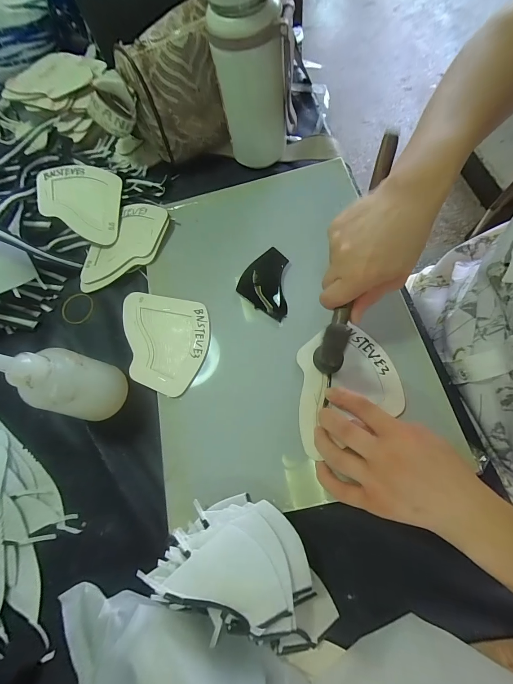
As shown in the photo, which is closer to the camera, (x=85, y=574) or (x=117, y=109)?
(x=85, y=574)

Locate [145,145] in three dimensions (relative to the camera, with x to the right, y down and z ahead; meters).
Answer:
(-0.183, -0.323, 0.490)

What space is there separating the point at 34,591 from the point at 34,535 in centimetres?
4.9

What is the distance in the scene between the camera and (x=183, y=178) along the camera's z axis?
17.80 inches

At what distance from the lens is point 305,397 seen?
302 millimetres

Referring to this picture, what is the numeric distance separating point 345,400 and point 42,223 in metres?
0.461

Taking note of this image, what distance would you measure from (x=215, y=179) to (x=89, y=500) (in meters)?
0.443

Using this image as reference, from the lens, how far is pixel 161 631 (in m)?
0.222

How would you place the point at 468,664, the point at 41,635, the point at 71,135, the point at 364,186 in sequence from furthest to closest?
the point at 364,186 → the point at 71,135 → the point at 41,635 → the point at 468,664

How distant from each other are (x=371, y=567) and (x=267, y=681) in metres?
0.117

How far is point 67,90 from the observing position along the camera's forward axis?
47.5 cm

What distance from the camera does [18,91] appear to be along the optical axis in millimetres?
481

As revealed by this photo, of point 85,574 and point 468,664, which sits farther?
point 85,574

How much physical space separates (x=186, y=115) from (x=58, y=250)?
259 mm

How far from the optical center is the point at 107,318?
390mm

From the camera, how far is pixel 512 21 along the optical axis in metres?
0.244

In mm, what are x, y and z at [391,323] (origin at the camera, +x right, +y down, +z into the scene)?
(161, -22, 356)

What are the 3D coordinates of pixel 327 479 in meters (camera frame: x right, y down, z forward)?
(0.061, 0.120, 0.258)

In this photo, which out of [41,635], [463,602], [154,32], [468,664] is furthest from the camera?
[154,32]

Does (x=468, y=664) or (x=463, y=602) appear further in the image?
(x=463, y=602)

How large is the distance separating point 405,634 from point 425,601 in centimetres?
4.2

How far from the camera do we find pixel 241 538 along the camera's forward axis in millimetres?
243

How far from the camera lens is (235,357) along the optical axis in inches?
13.17
